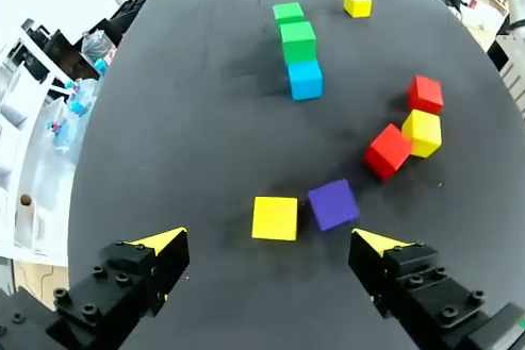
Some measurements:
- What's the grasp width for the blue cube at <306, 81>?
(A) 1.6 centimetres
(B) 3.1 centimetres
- B
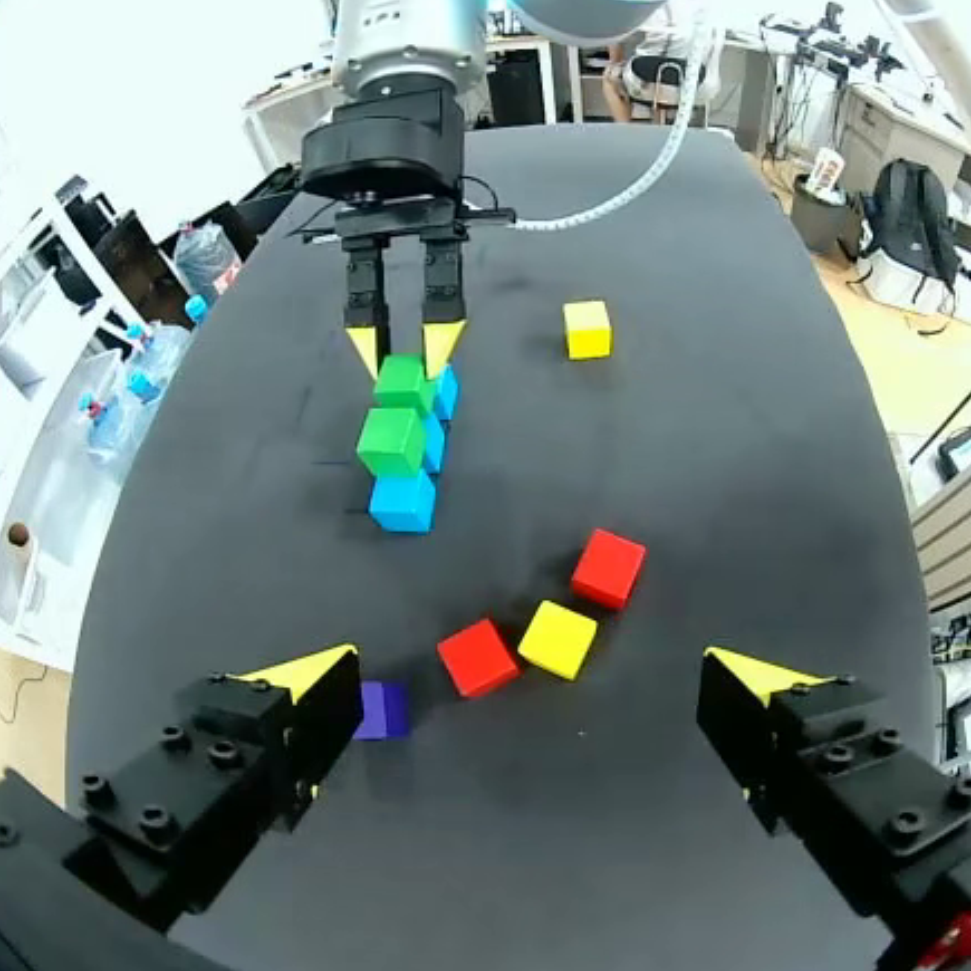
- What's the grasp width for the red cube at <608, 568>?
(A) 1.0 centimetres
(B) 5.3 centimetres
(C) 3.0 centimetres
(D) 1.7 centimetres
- C
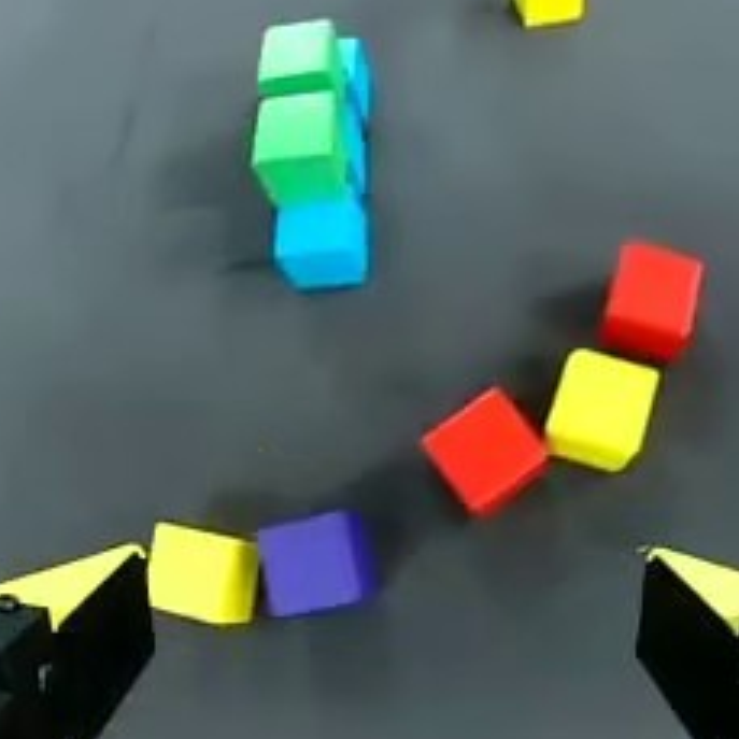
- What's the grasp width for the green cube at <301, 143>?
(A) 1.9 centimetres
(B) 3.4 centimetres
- B
